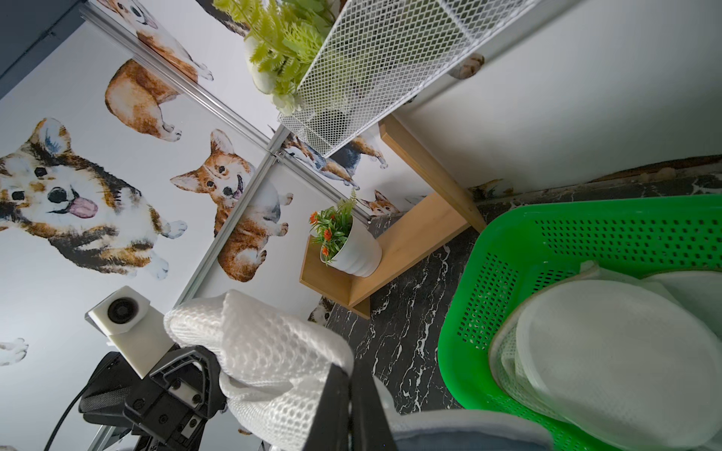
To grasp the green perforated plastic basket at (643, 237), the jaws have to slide right.
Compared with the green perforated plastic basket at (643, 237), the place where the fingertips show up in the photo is lower.
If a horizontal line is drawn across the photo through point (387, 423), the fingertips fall above it.
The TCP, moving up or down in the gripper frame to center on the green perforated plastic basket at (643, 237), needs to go 0.047 m down.
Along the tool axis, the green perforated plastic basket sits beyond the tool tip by 0.191 m.
